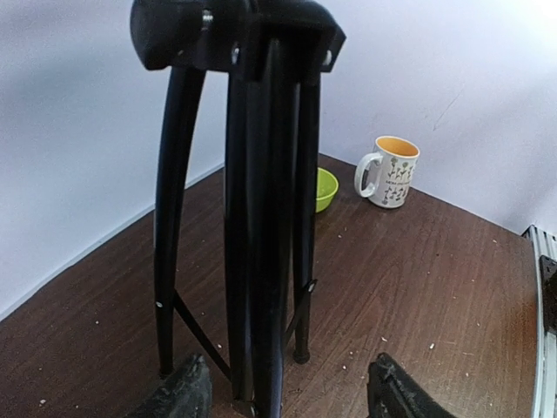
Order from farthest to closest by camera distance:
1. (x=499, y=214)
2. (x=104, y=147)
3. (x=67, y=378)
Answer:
(x=499, y=214) > (x=104, y=147) > (x=67, y=378)

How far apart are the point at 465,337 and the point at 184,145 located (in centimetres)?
41.8

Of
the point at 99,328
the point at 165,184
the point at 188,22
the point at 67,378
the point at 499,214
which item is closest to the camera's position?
the point at 188,22

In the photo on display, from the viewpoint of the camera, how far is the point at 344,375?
0.30 metres

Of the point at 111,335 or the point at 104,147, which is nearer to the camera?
the point at 111,335

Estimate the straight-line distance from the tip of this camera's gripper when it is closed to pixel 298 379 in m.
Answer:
0.24

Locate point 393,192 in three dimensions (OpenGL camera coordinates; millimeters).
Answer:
(203, 47, -525)

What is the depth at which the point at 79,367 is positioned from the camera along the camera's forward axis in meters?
0.27

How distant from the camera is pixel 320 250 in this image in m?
0.46

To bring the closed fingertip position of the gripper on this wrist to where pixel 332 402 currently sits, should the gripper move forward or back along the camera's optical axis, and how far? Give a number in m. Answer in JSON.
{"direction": "forward", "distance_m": 0.185}

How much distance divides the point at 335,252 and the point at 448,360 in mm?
240

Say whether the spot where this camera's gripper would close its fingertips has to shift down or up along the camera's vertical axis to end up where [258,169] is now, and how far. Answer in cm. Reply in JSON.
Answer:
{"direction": "up", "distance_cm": 6.6}

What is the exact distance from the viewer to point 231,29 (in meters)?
0.07

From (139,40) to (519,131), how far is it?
2.219ft

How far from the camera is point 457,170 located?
58.9 centimetres

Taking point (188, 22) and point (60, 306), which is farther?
point (60, 306)

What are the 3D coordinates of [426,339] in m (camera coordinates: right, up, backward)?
(0.188, -0.162, -0.338)

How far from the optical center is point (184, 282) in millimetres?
398

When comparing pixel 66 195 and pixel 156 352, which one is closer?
pixel 156 352

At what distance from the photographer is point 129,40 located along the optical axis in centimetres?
36.9

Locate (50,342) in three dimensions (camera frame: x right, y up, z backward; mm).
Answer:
(-326, -172, -288)

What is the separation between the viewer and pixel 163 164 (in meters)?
0.11

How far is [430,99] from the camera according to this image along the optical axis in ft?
1.81

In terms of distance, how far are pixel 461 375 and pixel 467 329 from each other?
0.08 meters

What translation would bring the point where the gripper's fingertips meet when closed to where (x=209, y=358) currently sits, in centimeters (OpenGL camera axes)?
(-9.2, -11.4, -22.0)

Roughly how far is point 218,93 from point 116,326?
1.626ft

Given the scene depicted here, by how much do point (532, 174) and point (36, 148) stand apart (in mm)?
924
